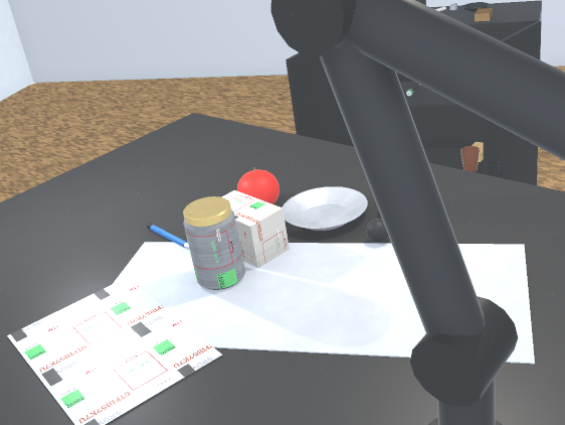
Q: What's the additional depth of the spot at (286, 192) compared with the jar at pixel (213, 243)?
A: 0.32 m
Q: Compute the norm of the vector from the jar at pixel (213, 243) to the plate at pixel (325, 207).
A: 0.30 m
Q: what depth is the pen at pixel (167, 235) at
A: 1.30 m
